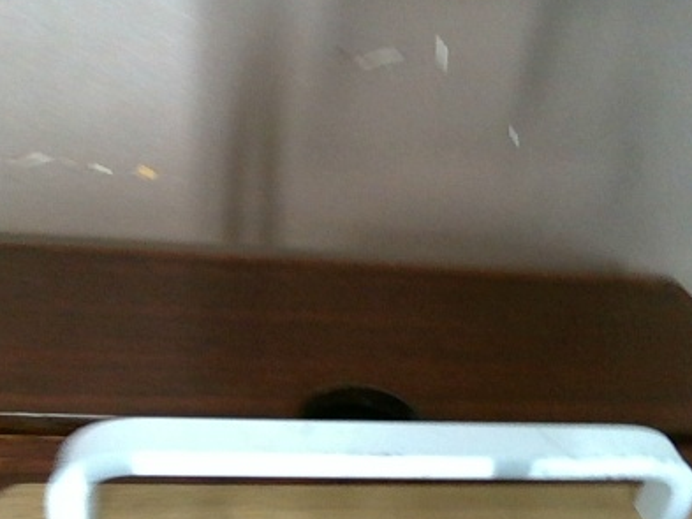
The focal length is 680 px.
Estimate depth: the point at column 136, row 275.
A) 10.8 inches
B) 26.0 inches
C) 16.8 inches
A) 10.8 inches
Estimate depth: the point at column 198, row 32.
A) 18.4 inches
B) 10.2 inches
B) 10.2 inches
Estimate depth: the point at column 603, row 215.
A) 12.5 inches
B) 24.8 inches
A) 12.5 inches
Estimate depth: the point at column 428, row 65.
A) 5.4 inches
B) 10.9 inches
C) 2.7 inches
B) 10.9 inches
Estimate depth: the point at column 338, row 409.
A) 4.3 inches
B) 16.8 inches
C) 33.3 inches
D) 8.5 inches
D) 8.5 inches
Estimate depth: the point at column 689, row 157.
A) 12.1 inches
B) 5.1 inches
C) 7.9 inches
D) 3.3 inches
A) 12.1 inches
